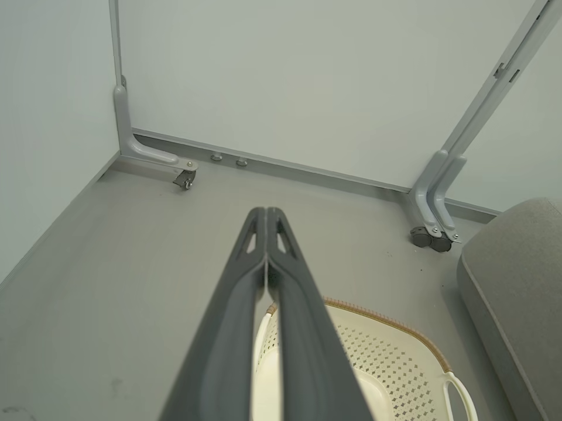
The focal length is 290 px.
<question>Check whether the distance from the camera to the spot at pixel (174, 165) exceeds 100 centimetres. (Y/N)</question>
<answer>N.</answer>
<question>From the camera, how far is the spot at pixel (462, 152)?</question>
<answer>89.7 centimetres.</answer>
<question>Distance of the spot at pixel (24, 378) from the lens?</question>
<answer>41.0 centimetres.</answer>
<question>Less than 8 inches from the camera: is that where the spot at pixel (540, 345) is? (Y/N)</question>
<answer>N.</answer>
